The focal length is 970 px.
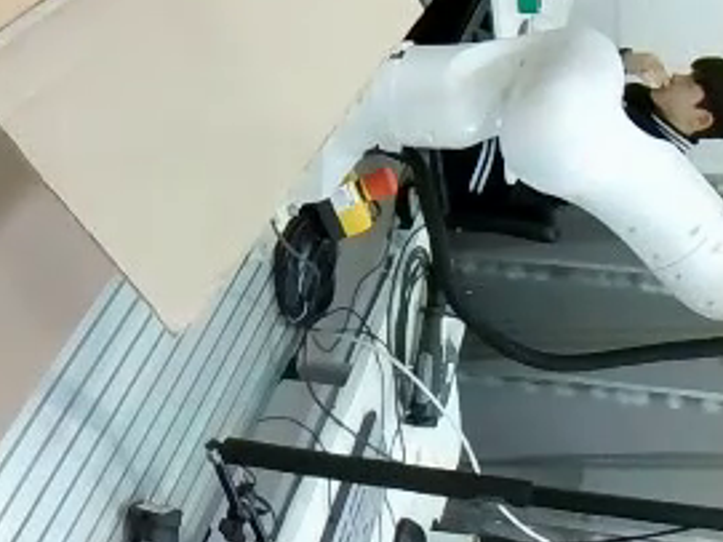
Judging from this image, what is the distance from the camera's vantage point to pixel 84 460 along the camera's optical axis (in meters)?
0.465

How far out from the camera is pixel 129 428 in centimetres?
50.0

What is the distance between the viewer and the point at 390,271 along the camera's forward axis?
42.13 inches

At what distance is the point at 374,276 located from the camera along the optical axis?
103.0 cm

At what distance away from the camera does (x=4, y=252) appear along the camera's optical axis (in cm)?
39.7

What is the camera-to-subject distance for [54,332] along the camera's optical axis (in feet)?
1.421

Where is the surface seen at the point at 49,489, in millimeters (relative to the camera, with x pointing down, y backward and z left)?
(105, -444, 151)

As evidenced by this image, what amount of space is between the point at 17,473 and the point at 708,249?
656 millimetres

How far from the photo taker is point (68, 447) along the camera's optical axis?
1.489 ft

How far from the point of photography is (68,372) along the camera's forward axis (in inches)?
17.79

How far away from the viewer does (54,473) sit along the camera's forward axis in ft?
1.468

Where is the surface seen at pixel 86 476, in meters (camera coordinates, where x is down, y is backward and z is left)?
(0.104, -0.469, 0.139)

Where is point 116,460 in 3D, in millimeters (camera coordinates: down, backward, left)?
(99, -489, 128)
